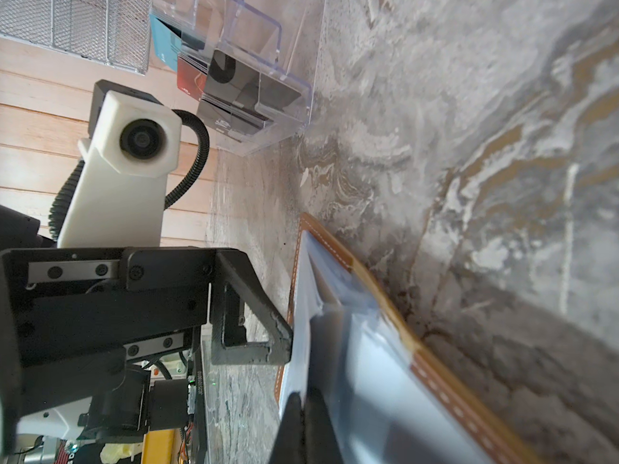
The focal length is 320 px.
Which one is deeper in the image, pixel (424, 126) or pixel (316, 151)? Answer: Pixel (316, 151)
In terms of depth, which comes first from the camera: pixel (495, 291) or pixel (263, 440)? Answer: Pixel (495, 291)
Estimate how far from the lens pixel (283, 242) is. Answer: 207 mm
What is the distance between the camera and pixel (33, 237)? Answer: 198 mm
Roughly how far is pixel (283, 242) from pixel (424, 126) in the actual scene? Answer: 126 mm
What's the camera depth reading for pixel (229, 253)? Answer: 198 mm
